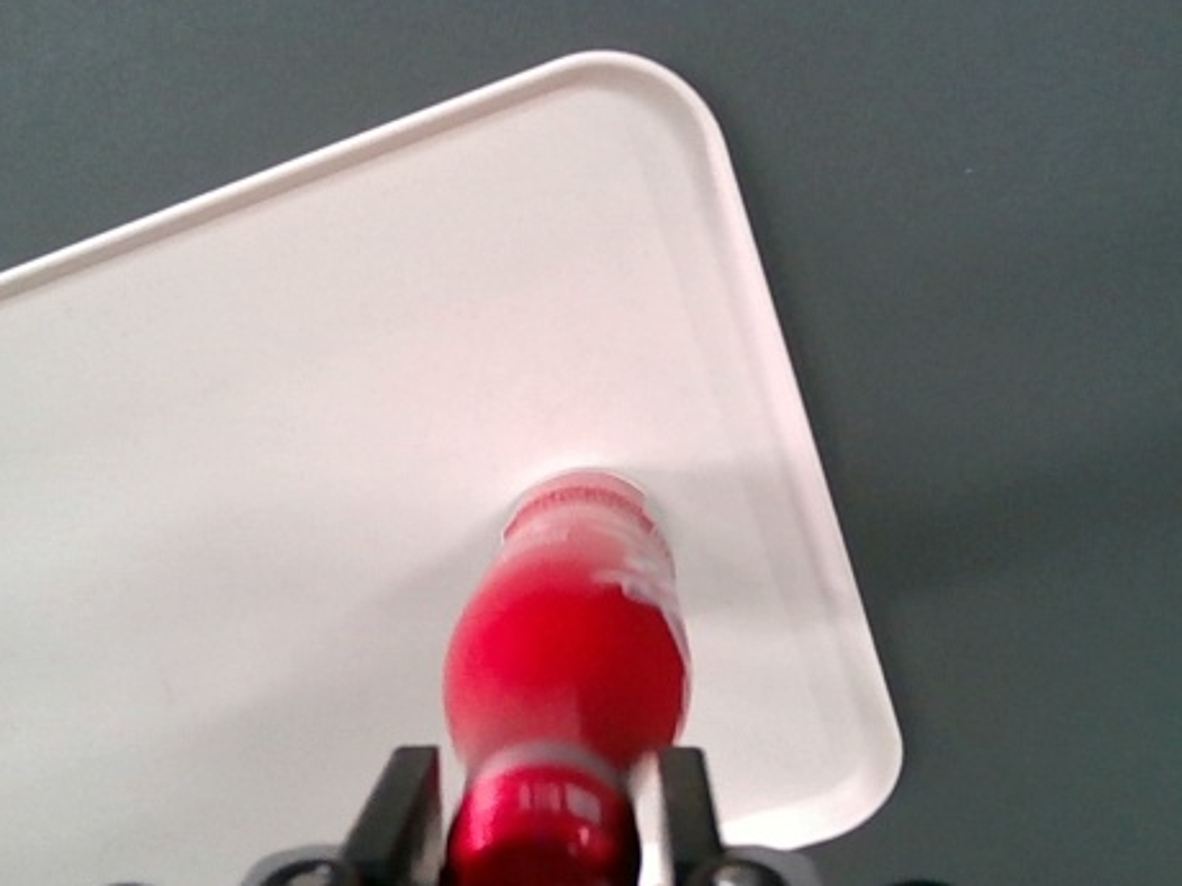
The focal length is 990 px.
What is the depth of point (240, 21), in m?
0.26
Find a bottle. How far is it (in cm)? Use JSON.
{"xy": [564, 666], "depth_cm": 16.4}
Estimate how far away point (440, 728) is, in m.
0.32
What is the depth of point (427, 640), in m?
0.31
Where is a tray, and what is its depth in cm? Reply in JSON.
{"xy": [150, 489], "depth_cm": 29.8}
